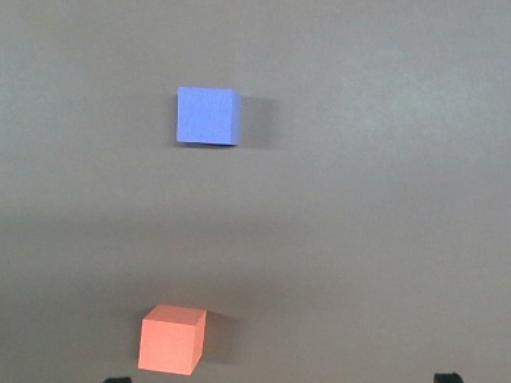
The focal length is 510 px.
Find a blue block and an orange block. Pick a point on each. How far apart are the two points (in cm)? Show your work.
Blue block: pixel (207, 111), depth ≈ 55.2 cm
Orange block: pixel (173, 329), depth ≈ 58.1 cm
Offset in the image plane ≈ 24.9 cm
Depth offset = 58.1 - 55.2 = 2.9 cm
Distance = √(offset in the image plane² + depth offset²) = √(24.9² + 2.9²) = 25.1 cm
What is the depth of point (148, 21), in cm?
60.3
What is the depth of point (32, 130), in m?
0.618
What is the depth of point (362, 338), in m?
0.639
